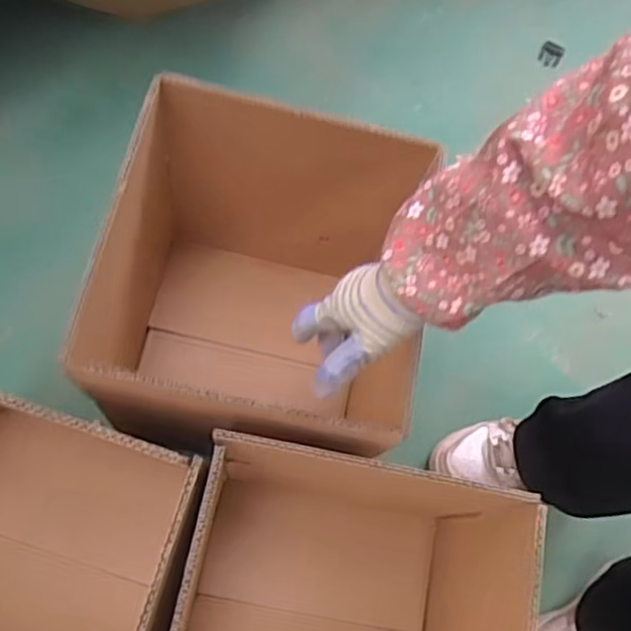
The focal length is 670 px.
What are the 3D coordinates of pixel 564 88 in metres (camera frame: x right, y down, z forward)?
(0.135, -0.123, 0.363)

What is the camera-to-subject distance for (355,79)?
1.119 m

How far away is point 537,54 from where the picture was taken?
1202 millimetres

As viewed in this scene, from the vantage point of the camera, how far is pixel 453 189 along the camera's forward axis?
0.405 meters

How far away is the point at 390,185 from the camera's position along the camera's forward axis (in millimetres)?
771

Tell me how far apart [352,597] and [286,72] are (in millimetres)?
793

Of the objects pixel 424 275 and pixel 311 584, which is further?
pixel 311 584

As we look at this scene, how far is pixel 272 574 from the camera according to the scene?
2.706 feet

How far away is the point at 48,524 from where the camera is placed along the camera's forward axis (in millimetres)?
820

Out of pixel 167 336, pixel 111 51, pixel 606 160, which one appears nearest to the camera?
pixel 606 160

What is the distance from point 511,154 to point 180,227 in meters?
0.628

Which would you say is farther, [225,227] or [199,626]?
[225,227]

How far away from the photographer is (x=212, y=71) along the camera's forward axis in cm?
104.5

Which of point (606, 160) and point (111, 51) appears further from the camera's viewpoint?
point (111, 51)

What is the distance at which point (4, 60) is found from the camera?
0.950m

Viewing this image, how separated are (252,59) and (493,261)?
2.621ft

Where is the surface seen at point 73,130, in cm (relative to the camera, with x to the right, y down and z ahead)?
(-36.6, -28.0, 101.4)

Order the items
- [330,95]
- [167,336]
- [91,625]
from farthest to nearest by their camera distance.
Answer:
[330,95]
[167,336]
[91,625]

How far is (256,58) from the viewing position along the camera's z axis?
1.067 m

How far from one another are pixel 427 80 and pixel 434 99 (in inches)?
1.47

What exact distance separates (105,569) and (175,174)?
483 mm

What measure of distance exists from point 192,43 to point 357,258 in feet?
1.428

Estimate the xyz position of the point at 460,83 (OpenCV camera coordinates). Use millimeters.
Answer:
(250, -399, 1152)
